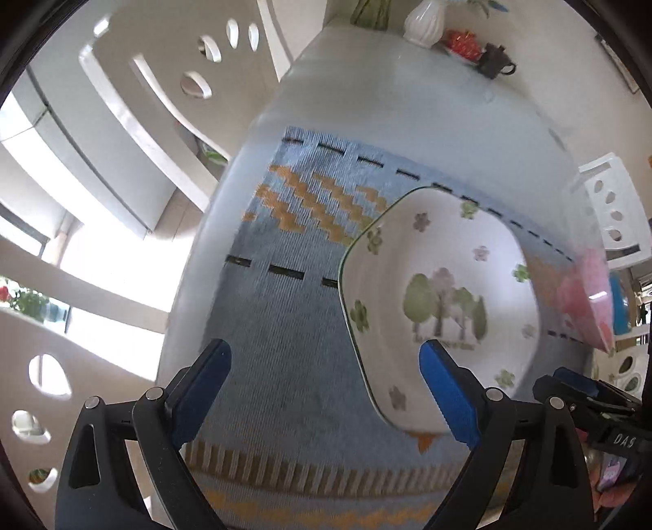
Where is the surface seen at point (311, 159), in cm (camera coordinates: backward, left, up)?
(-20.9, 1.0, 10.3)

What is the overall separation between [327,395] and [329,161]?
193 mm

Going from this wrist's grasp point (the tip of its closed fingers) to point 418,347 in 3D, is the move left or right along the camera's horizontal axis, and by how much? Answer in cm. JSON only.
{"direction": "right", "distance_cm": 7.3}

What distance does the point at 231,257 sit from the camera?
176 mm

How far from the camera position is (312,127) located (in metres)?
0.22

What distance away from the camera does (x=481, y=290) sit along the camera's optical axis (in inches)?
7.28

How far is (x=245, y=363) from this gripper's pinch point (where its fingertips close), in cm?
6.6

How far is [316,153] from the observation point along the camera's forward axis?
0.21 metres

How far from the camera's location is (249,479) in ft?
0.44

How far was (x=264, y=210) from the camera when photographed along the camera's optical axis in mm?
189

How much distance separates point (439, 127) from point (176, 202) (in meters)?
0.92

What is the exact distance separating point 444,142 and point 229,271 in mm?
280

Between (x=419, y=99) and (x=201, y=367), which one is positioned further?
(x=419, y=99)

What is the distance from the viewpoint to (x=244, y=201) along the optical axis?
189 mm

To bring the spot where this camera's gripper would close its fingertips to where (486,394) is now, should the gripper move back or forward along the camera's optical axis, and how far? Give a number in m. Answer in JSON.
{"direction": "back", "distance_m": 0.066}

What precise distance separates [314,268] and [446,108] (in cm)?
32.3

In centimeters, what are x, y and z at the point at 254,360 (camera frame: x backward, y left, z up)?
(-16.1, 4.6, -5.9)

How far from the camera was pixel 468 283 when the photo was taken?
0.19 meters

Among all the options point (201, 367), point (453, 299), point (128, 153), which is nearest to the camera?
point (201, 367)

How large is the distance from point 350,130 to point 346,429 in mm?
271

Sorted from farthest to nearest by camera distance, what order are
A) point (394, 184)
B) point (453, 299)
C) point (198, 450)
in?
point (394, 184), point (453, 299), point (198, 450)

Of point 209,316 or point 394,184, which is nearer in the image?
point 209,316

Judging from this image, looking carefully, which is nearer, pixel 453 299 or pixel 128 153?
pixel 453 299

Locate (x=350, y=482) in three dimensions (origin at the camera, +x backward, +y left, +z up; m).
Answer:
(-0.144, -0.022, -0.162)

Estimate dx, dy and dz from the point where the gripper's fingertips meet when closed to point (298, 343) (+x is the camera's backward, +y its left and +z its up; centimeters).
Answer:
(-3.8, 1.7, -1.3)

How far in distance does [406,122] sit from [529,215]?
0.676 feet

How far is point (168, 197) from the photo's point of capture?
0.79m
